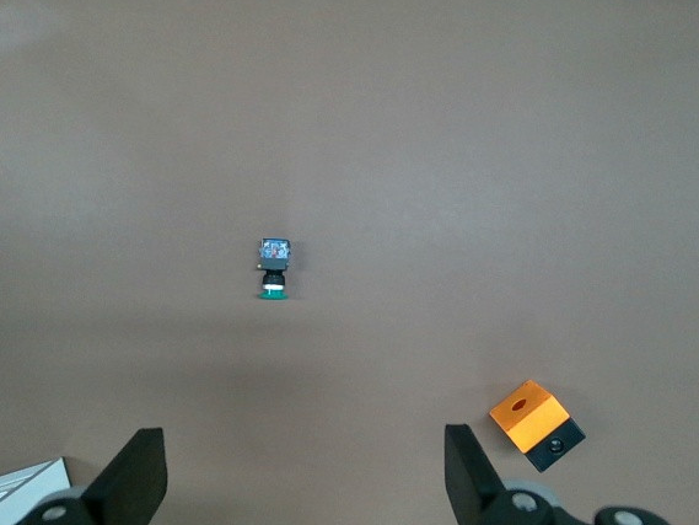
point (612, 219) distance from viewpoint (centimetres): 63
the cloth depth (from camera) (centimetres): not in this picture
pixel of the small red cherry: no small red cherry in view
